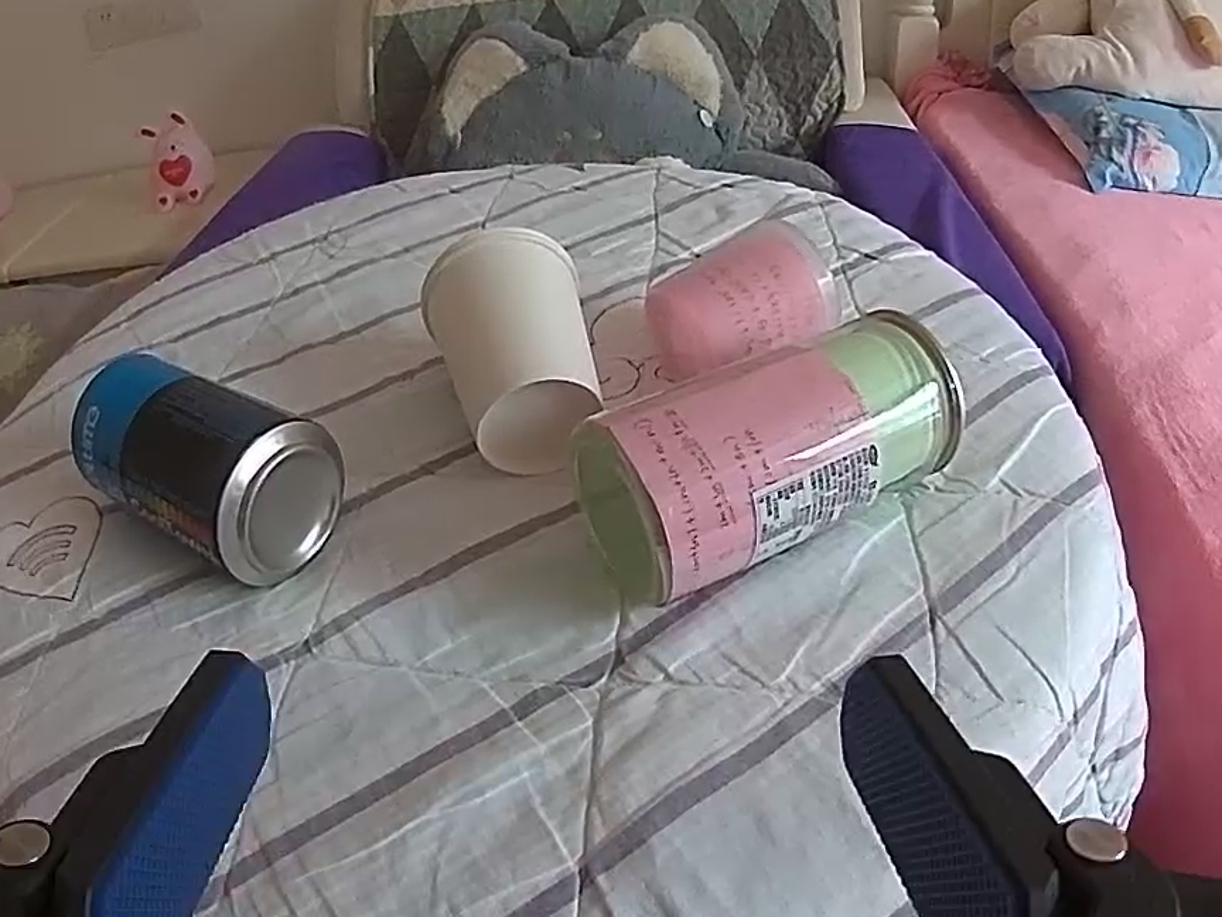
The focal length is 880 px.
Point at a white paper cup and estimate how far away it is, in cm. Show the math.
Location: (499, 303)
Opposite edges: (486, 230), (536, 473)
Size in the image = sqrt((536 - 486)^2 + (473 - 230)^2) = 248 px
True size ≈ 11.0 cm
Distance = focal length * true size / size in the image = 880 * 11.0 / 248 = 39.0 cm
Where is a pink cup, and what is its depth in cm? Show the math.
Location: (767, 290)
Opposite edges: (650, 324), (827, 267)
Size in the image = sqrt((827 - 650)^2 + (324 - 267)^2) = 186 px
True size ≈ 8.4 cm
Distance = focal length * true size / size in the image = 880 * 8.4 / 186 = 39.7 cm
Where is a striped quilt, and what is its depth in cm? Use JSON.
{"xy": [555, 845], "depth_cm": 22.8}
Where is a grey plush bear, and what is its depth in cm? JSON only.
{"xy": [515, 98], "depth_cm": 105.2}
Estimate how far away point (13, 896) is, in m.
0.062
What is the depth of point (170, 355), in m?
0.460
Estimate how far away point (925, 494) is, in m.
0.322
